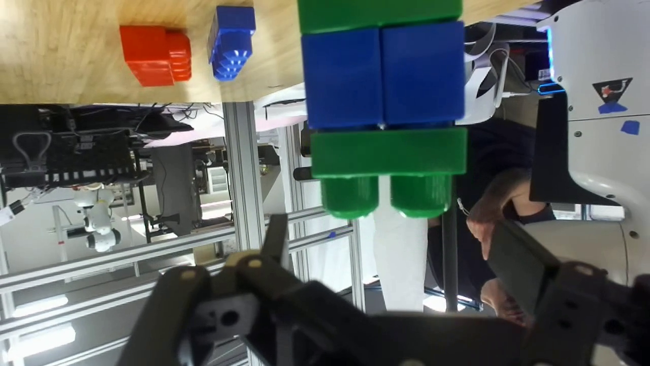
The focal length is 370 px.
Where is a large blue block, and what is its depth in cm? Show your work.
Location: (342, 54)
Endpoints: (340, 32), (346, 127)
Size in pixels = sqrt((346 - 340)^2 + (127 - 32)^2) = 95 px
True size: about 3.8 cm
Depth = focal length * true size / size in pixels = 370 * 3.8 / 95 = 14.8 cm
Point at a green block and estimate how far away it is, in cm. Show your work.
Location: (328, 16)
Endpoints: (299, 17), (459, 17)
Size in pixels = 459 - 299 = 160 px
True size: about 6.3 cm
Depth = focal length * true size / size in pixels = 370 * 6.3 / 160 = 14.6 cm
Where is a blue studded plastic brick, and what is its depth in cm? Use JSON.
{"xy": [233, 23], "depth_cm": 30.8}
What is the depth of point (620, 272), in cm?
47.9
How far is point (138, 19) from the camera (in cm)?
30.8
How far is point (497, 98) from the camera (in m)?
0.78
